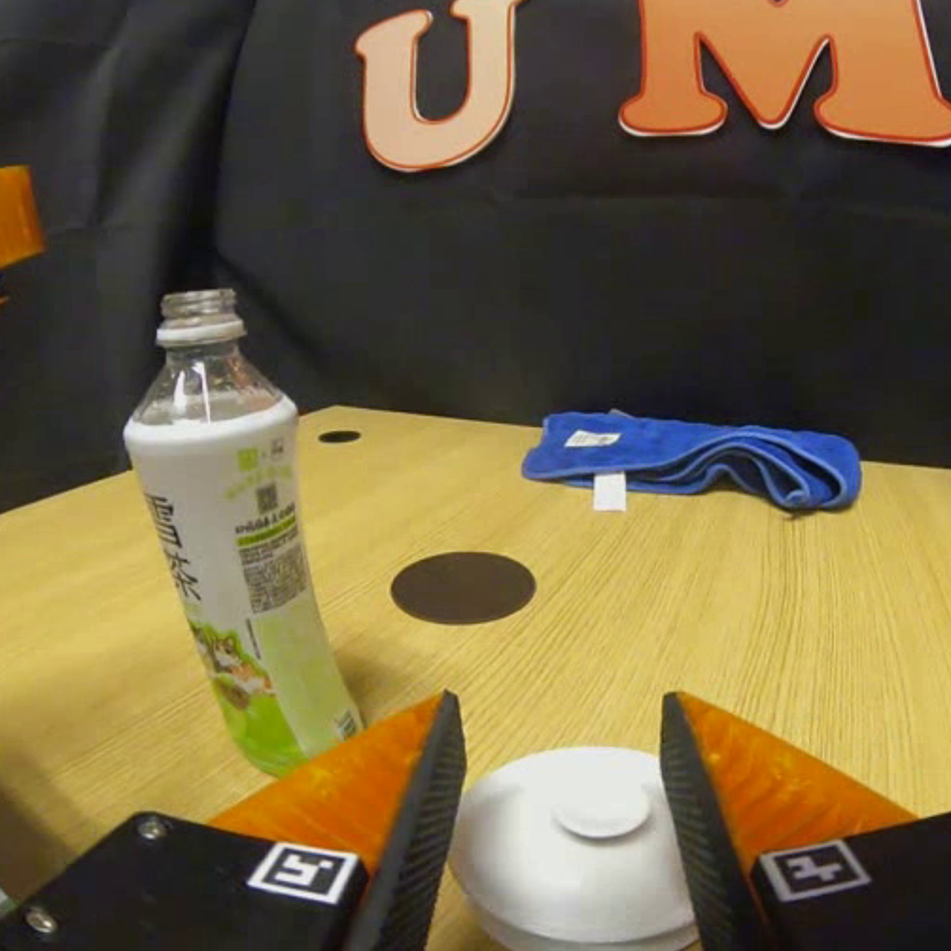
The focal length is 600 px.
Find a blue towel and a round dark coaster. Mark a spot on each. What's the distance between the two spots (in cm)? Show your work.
Blue towel: at (789, 466), depth ≈ 50.1 cm
Round dark coaster: at (462, 588), depth ≈ 38.0 cm
Difference in the image plane ≈ 27.9 cm
Depth difference = 50.1 - 38.0 = 12.1 cm
Total distance = √(difference in the image plane² + depth difference²) = √(27.9² + 12.1²) = 30.4 cm
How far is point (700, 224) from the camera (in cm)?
58.6
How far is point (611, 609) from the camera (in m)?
0.356
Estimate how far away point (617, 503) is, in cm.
53.0
